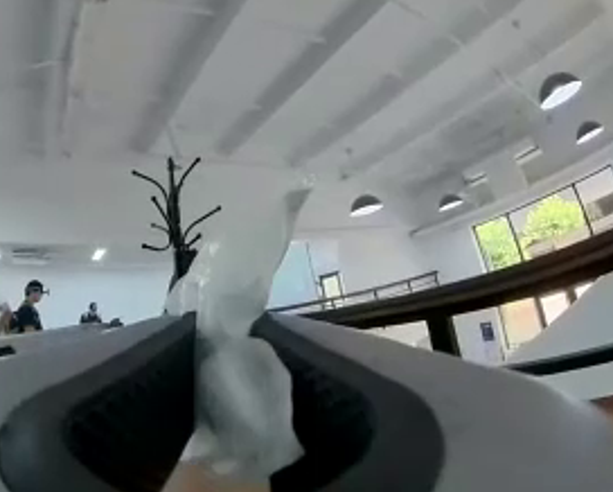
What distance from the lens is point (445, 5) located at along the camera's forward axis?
384.0 cm

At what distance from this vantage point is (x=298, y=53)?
418.1 centimetres

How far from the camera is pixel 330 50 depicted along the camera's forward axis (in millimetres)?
4052

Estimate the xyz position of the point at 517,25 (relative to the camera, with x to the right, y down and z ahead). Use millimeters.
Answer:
(3437, -3048, 4336)

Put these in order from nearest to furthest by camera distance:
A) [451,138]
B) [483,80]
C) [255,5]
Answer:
[255,5]
[483,80]
[451,138]

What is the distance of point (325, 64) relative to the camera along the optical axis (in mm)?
4234

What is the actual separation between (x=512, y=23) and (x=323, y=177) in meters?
4.781

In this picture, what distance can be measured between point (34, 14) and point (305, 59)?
11.473ft

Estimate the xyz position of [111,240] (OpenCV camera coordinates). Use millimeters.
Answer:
(-3078, 37, 4948)

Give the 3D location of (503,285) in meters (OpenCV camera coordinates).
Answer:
(0.441, 0.103, 0.772)

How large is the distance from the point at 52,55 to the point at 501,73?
6.802 meters

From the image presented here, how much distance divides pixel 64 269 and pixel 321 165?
5610mm

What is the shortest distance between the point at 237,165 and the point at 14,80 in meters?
4.280

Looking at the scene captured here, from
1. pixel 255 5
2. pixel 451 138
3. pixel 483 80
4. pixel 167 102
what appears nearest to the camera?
pixel 255 5

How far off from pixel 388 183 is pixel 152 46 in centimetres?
702.3

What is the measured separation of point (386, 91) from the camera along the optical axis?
546.9 cm

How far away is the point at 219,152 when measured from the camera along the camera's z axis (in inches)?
236.95

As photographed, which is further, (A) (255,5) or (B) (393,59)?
(B) (393,59)

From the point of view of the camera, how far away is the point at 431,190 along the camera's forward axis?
30.583 ft

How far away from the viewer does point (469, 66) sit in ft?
16.966

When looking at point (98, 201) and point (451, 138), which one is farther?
point (451, 138)

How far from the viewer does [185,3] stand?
2776 mm

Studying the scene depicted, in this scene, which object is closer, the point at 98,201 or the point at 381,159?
the point at 98,201
